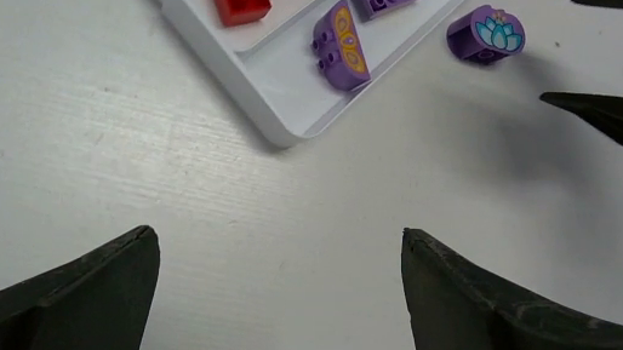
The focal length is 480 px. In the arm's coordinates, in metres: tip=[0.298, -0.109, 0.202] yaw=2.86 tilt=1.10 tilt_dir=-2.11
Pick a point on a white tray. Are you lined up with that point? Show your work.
White tray: at (262, 59)
Spot straight below the gripper: (165, 248)
Error right in the image ≈ 0.063 m
Error up in the image ≈ 0.141 m
Image right, in the arm's axes = (cos(yaw), sin(yaw)) = (cos(2.86), sin(2.86)) = (-0.961, 0.278)
Image up, in the arm's axes = (-sin(yaw), cos(yaw)) = (-0.278, -0.961)
Move = error right · image right + error up · image up = 0.063 · (-0.961, 0.278) + 0.141 · (-0.278, -0.961) = (-0.100, -0.118) m
Goal = tip + move = (0.298, -0.109) + (-0.100, -0.118) = (0.198, -0.227) m
Length of the move = √((-0.100)² + (-0.118)²) = 0.155 m
Lined up (within 0.02 m)? 0.155 ≥ 0.02, so no
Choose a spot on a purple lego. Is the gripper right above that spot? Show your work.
Purple lego: at (486, 35)
Spot straight below the gripper: (165, 248)
Error right in the image ≈ 0.256 m
Error up in the image ≈ 0.184 m
Image right, in the arm's axes = (cos(yaw), sin(yaw)) = (cos(2.86), sin(2.86)) = (-0.961, 0.278)
Image up, in the arm's axes = (-sin(yaw), cos(yaw)) = (-0.278, -0.961)
Move = error right · image right + error up · image up = 0.256 · (-0.961, 0.278) + 0.184 · (-0.278, -0.961) = (-0.297, -0.106) m
Goal = tip + move = (0.298, -0.109) + (-0.297, -0.106) = (0.001, -0.215) m
Length of the move = √((-0.297)² + (-0.106)²) = 0.315 m
Lined up (within 0.02 m)? 0.315 ≥ 0.02, so no
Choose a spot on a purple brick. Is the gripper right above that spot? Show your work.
Purple brick: at (337, 50)
Spot straight below the gripper: (165, 248)
Error right in the image ≈ 0.111 m
Error up in the image ≈ 0.146 m
Image right, in the arm's axes = (cos(yaw), sin(yaw)) = (cos(2.86), sin(2.86)) = (-0.961, 0.278)
Image up, in the arm's axes = (-sin(yaw), cos(yaw)) = (-0.278, -0.961)
Move = error right · image right + error up · image up = 0.111 · (-0.961, 0.278) + 0.146 · (-0.278, -0.961) = (-0.147, -0.109) m
Goal = tip + move = (0.298, -0.109) + (-0.147, -0.109) = (0.151, -0.218) m
Length of the move = √((-0.147)² + (-0.109)²) = 0.183 m
Lined up (within 0.02 m)? 0.183 ≥ 0.02, so no
